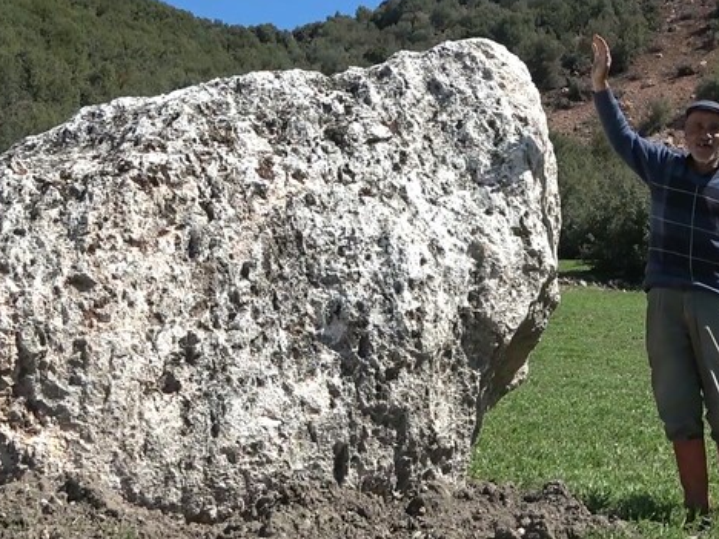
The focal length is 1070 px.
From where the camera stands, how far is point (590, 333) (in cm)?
2679

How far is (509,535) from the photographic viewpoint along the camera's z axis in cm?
592

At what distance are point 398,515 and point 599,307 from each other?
2916 cm

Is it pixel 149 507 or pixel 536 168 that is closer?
pixel 149 507

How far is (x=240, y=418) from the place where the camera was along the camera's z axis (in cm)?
576

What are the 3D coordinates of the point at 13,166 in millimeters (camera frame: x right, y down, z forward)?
(-1936, -577, 6019)

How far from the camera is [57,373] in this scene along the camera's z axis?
545 centimetres

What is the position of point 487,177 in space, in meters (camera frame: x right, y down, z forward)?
(0.80, -0.58, 6.64)

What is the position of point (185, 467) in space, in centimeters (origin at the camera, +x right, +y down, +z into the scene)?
(-91, 103, 565)

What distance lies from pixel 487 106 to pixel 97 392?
3.02 meters

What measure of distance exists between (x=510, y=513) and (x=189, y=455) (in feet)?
6.45

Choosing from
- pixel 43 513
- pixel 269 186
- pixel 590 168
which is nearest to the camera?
pixel 43 513

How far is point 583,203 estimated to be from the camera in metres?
51.1

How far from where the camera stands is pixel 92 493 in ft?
17.6

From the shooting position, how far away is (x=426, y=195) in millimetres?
6467

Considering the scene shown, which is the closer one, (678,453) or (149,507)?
(149,507)

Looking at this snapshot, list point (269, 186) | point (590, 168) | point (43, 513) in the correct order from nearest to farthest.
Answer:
point (43, 513) → point (269, 186) → point (590, 168)

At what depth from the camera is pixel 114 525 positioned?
207 inches

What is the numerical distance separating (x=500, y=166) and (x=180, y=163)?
1.99 m

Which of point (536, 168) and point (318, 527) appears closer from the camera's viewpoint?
point (318, 527)

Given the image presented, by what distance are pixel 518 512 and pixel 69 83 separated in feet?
219

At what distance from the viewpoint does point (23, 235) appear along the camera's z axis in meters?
5.62

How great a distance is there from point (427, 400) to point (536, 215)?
4.57 feet
